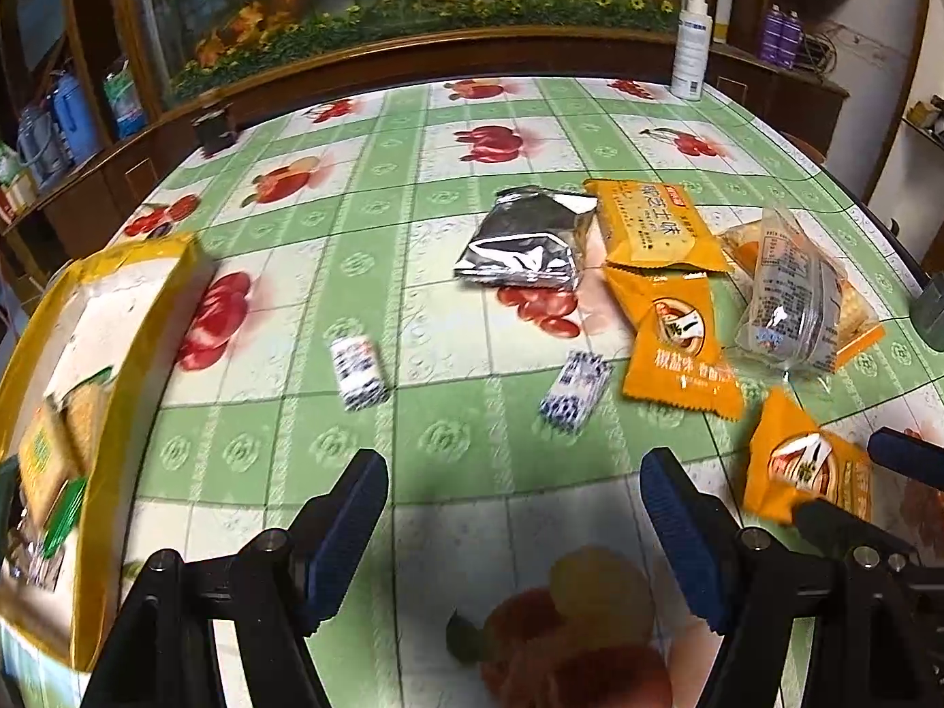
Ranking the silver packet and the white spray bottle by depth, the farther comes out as the white spray bottle.
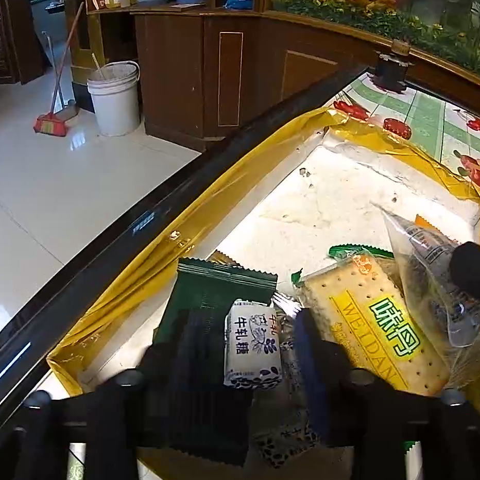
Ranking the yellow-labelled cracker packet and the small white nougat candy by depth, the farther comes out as the yellow-labelled cracker packet.
